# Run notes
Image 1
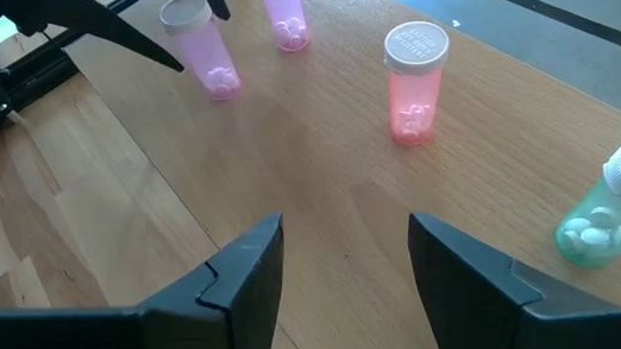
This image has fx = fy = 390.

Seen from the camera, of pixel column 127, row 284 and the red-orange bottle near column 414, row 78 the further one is pixel column 127, row 284.
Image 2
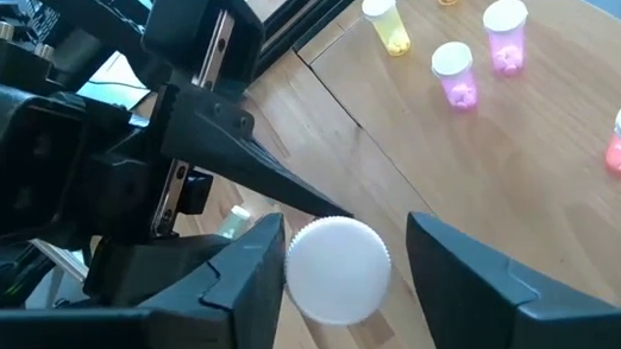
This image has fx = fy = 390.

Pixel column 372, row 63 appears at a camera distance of 14.4 inches.
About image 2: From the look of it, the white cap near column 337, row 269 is 3.9 inches from the camera.
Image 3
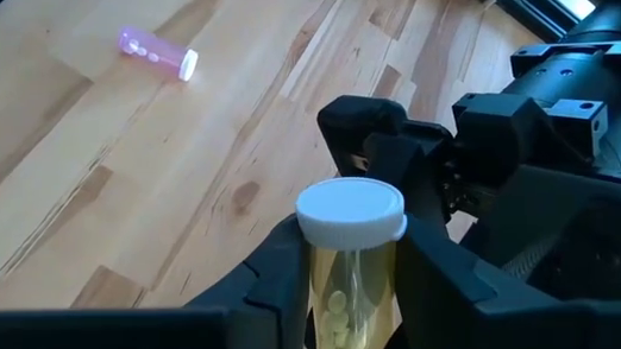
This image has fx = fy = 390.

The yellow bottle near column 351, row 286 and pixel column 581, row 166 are 3.8 inches apart.
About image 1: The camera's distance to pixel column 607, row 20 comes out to 57.0 inches.
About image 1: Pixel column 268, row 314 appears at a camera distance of 3.3 inches.
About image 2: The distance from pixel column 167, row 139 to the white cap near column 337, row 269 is 3.7 inches.
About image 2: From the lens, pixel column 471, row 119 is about 12.0 inches away.
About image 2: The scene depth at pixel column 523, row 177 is 10.7 inches.
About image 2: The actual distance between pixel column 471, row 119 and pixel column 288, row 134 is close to 12.6 inches.
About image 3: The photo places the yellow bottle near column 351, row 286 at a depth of 3.7 inches.
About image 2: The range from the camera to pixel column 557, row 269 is 9.7 inches.
